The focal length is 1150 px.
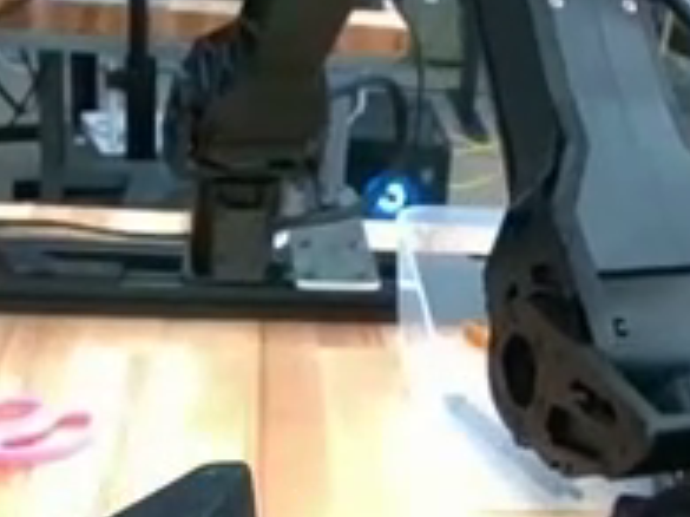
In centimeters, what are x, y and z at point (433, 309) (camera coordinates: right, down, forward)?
(5.3, 3.0, 67.8)

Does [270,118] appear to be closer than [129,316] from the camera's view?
Yes

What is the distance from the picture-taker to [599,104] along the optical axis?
29.8 centimetres

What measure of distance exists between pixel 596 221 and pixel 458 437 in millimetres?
306

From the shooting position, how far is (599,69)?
304 millimetres

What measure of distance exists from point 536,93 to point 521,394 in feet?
0.261

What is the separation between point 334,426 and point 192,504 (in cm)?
49.0

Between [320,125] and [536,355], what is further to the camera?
[320,125]

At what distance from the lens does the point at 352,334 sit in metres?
0.689

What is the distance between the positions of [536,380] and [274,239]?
46.1 cm

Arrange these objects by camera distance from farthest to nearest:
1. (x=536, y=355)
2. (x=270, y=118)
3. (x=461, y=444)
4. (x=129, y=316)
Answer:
1. (x=129, y=316)
2. (x=270, y=118)
3. (x=461, y=444)
4. (x=536, y=355)

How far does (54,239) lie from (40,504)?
0.273 meters

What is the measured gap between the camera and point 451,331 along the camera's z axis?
0.677 metres

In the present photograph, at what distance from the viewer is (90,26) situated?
1716 mm

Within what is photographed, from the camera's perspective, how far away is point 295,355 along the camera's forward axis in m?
0.658

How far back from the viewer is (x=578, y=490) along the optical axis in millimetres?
519

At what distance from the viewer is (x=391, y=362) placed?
2.148 ft

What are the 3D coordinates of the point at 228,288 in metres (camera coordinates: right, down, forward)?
(-0.066, 0.018, 0.698)

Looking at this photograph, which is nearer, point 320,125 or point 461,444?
point 461,444

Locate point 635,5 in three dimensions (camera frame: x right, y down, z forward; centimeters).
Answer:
(8.2, -7.1, 32.1)

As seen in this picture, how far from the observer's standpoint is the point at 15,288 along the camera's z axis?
68.7 cm

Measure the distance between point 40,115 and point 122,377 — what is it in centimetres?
214.8

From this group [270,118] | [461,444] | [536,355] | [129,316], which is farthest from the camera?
[129,316]
